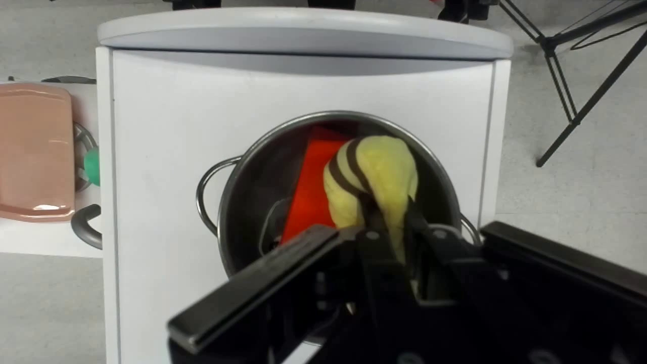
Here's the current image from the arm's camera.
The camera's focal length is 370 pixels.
Question: Guess how far the yellow plush toy at (x=389, y=161) is from the lens.
(a) 4.5 inches (b) 6.6 inches (c) 3.0 inches
Answer: b

Question: What's the as-the-crow-flies distance from the yellow plush toy at (x=389, y=161) to the point at (x=553, y=136)?
(a) 72.9 inches (b) 130.3 inches (c) 22.8 inches (d) 40.8 inches
Answer: d

Question: Which one's further back, the raised curved panel at (x=303, y=32) or the point at (x=247, y=301)?
(a) the point at (x=247, y=301) (b) the raised curved panel at (x=303, y=32)
Answer: b

Question: Now find how far the point at (x=292, y=278) is from the raised curved panel at (x=303, y=32).
(a) 2.7 inches (b) 1.4 inches (c) 0.7 inches (d) 5.4 inches
Answer: d

Question: How far apart, point to point, are the point at (x=247, y=301) and the point at (x=237, y=28)?
(a) 5.7 inches (b) 11.3 inches (c) 2.9 inches
Answer: a

Question: How far from the camera would you say the point at (x=585, y=162) is?
(a) 78.1 inches (b) 20.2 inches (c) 153.5 inches (d) 39.7 inches
Answer: d

Question: What's the distance to the point at (x=233, y=105) from the camera position?
(a) 14.5 inches (b) 9.5 inches (c) 22.0 inches
Answer: b

